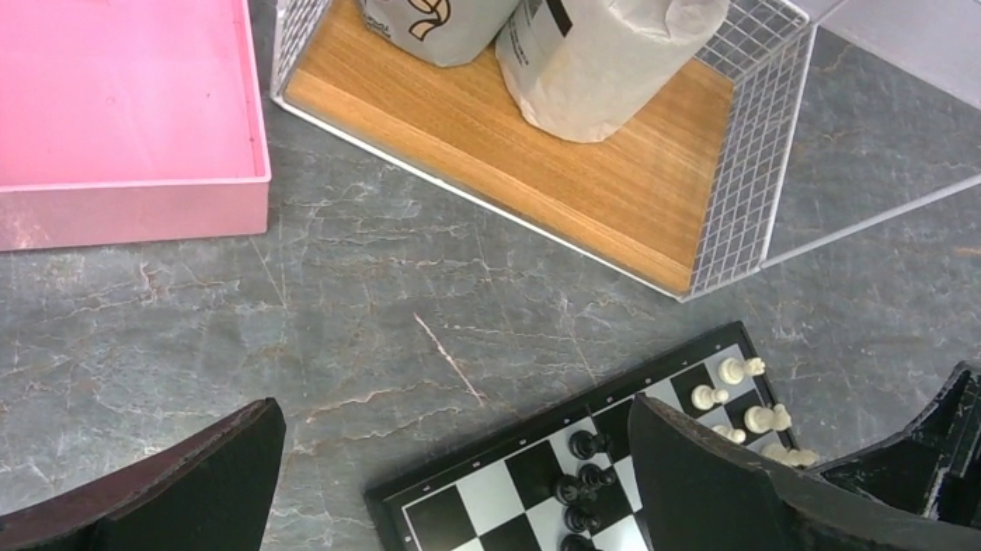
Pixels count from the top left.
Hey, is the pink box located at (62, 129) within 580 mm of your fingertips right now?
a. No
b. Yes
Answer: b
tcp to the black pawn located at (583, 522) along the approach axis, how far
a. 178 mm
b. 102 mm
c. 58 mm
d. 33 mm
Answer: c
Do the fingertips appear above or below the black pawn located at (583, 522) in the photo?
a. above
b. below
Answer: a
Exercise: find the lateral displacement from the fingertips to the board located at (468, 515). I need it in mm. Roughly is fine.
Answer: Right 5 mm
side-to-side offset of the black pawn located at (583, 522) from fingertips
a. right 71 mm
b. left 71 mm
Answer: a
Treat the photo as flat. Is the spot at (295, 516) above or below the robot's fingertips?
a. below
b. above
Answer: a
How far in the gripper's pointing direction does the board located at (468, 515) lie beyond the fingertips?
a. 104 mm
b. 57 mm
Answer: b
